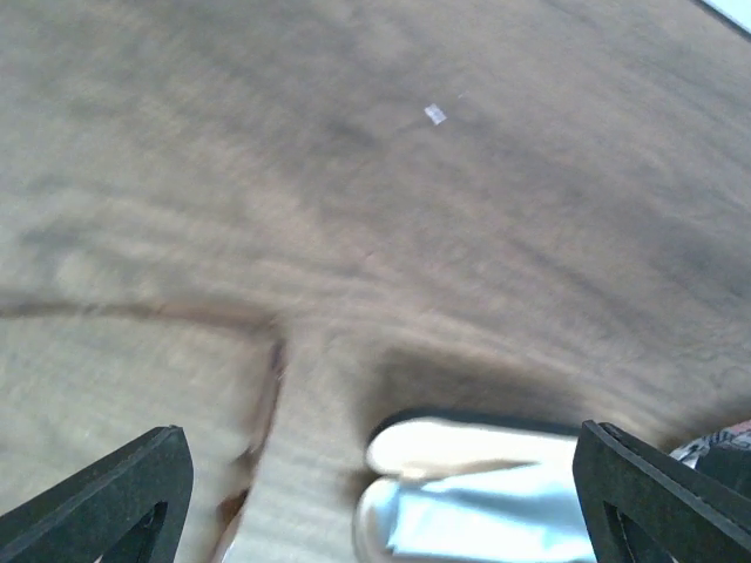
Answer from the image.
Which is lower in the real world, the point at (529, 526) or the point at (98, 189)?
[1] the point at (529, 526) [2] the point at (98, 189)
2
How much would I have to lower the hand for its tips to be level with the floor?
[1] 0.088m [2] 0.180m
2
